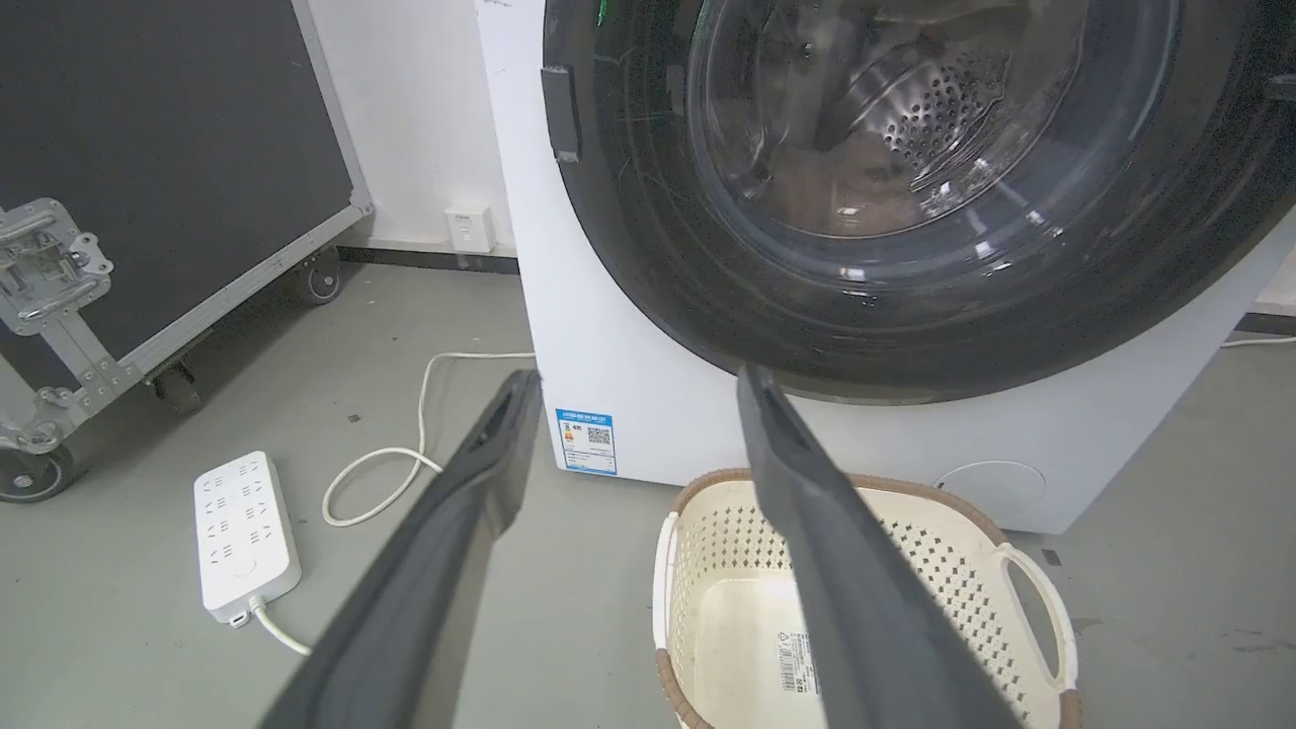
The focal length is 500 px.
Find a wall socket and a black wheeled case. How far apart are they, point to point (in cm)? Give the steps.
Wall socket: at (469, 225), depth ≈ 108.3 cm
Black wheeled case: at (171, 151), depth ≈ 67.9 cm
Offset across the image ≈ 29.8 cm
Depth offset = 108.3 − 67.9 = 40.4 cm
Distance = √(offset across the image² + depth offset²) = √(29.8² + 40.4²) = 50.2 cm
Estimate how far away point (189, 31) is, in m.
0.676
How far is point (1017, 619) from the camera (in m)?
0.388
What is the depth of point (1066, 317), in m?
0.355
